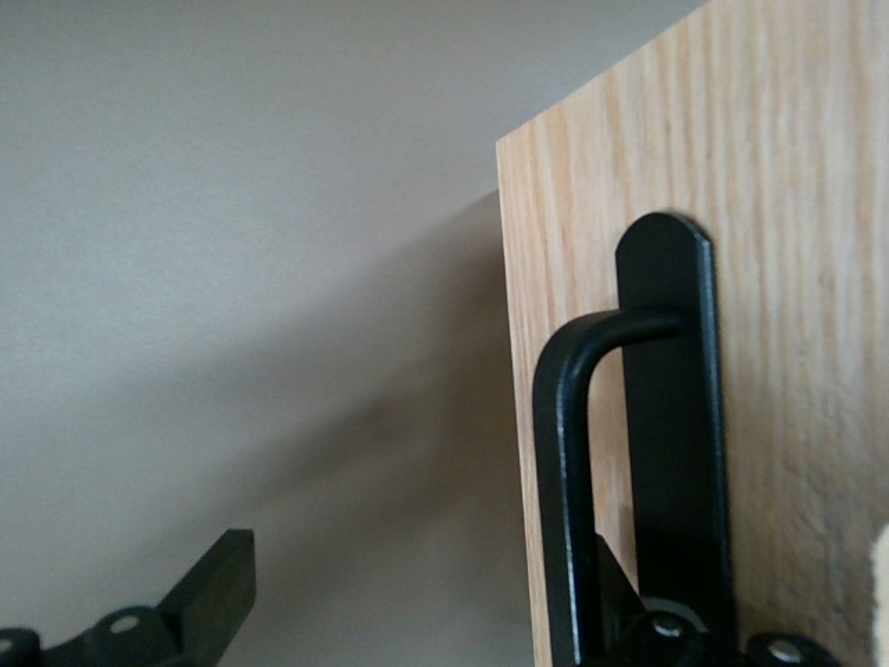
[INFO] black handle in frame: Y
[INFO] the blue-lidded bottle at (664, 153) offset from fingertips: blue-lidded bottle not found
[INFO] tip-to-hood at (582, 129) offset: hood not visible
